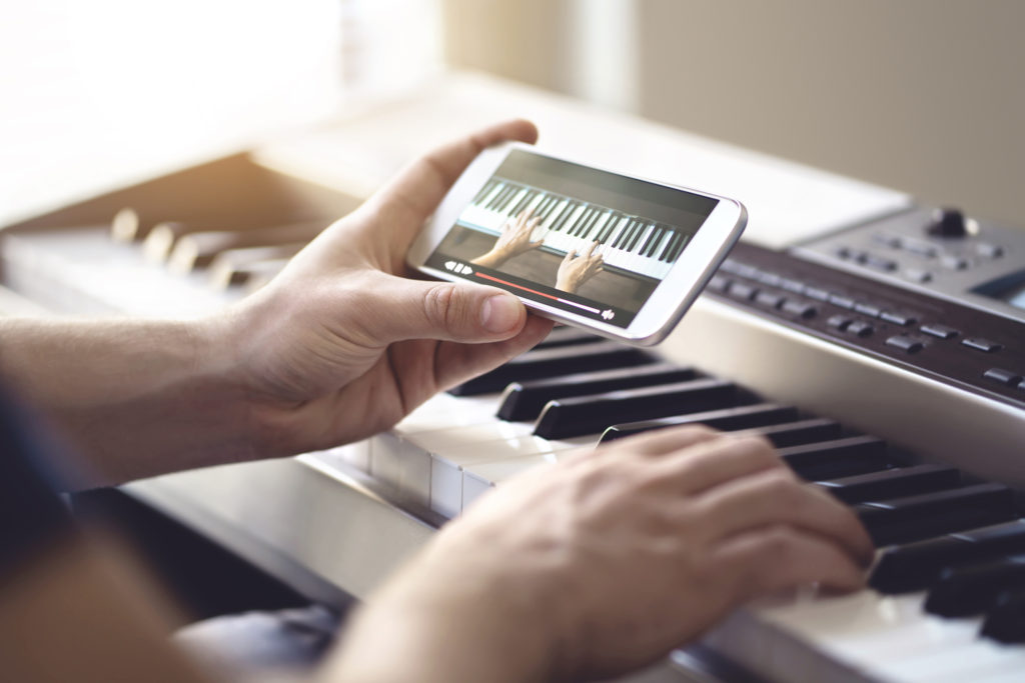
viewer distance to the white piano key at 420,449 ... 668 millimetres.
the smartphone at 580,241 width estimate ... 63 millimetres.
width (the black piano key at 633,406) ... 13 millimetres.
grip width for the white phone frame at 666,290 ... 61 millimetres.
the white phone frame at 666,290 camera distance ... 620 millimetres.
